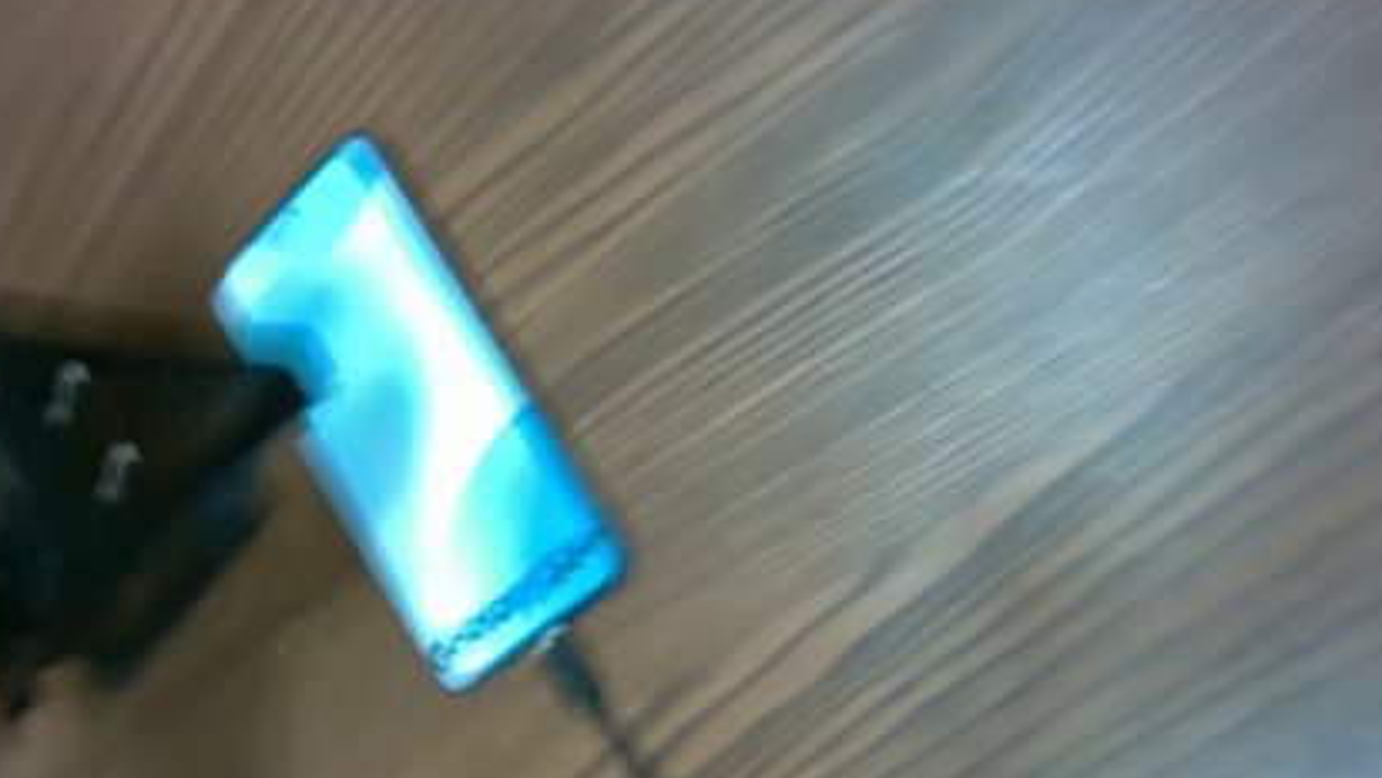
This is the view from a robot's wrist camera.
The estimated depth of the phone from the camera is 0.327 meters.
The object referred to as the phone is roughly 0.158 meters long.
